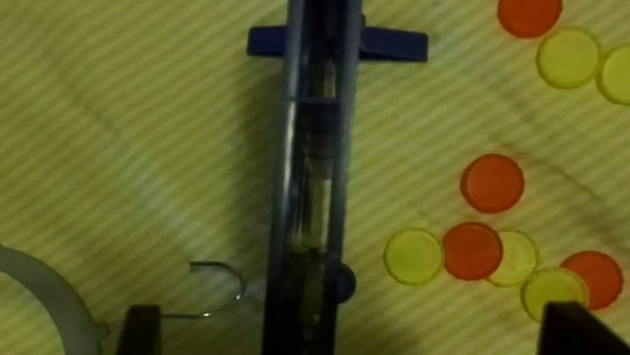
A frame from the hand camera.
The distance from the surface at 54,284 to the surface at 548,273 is 0.269 m.
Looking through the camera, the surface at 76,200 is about 0.384 m away.
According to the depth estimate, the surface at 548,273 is 0.389 m from the camera.
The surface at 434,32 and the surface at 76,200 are 0.217 m apart.
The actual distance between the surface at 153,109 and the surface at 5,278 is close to 0.129 m.
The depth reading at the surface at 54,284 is 0.380 m.
